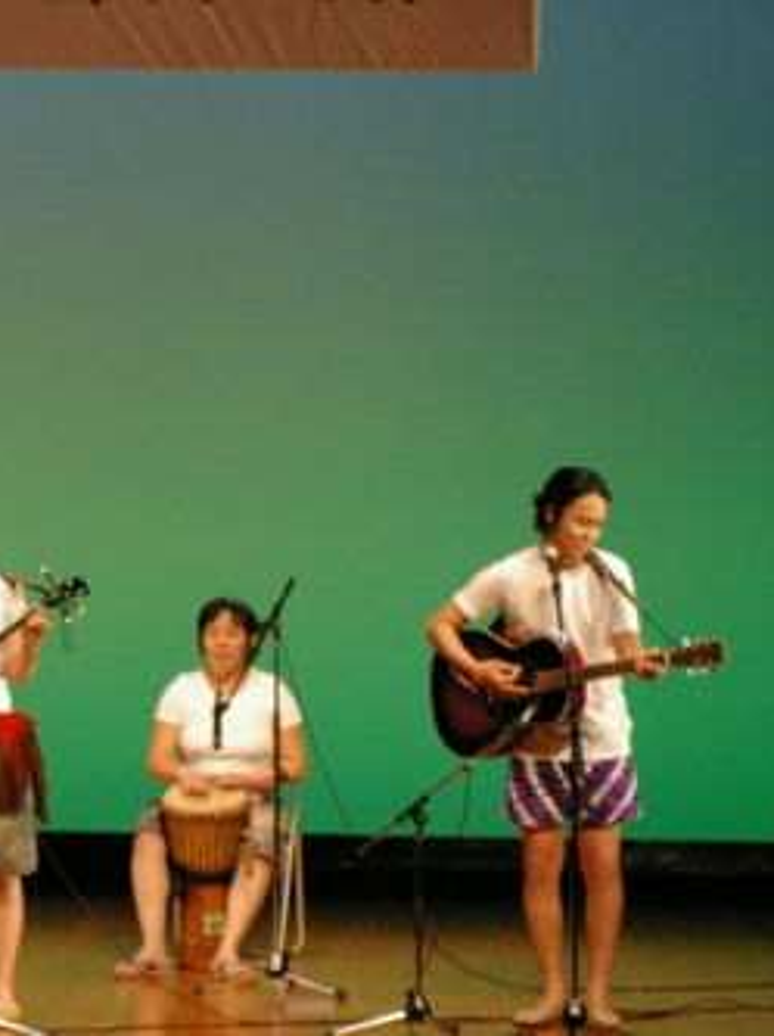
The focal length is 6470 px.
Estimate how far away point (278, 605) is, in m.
20.53
